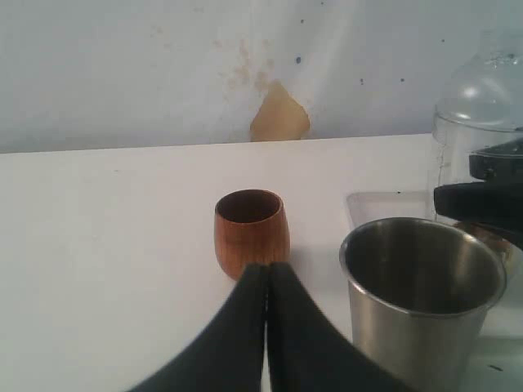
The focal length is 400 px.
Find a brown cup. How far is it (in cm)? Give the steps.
Pixel: (250, 238)
Endpoints: (214, 240), (287, 224)
Span in the image = sqrt((287 - 214)^2 + (240 - 224)^2) = 75 px
Actual span: about 7.0 cm
Distance from the camera = focal length * actual span / span in the image = 400 * 7.0 / 75 = 37.3 cm
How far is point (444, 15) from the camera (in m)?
0.617
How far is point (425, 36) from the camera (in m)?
0.637
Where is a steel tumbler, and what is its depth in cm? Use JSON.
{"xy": [420, 327], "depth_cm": 22.9}
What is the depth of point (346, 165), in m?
0.618
